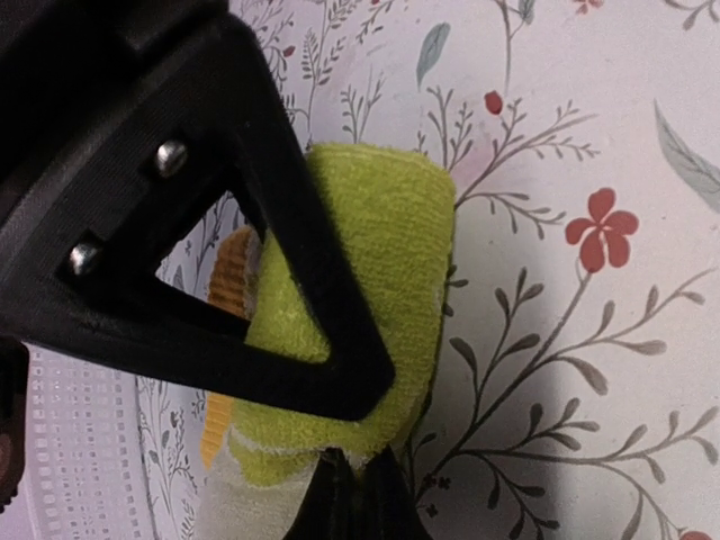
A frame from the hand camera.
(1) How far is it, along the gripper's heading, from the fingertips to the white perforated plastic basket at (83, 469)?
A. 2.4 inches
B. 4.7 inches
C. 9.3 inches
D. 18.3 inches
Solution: A
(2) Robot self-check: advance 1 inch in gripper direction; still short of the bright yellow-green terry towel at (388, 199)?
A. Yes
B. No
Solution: B
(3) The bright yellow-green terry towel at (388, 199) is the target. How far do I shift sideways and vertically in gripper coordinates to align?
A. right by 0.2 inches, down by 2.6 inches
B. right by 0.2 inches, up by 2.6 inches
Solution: B
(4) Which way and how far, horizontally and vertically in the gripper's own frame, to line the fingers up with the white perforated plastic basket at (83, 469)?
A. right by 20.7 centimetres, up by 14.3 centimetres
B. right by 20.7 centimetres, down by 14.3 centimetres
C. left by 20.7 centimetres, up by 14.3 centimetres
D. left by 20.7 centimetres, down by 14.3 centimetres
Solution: D
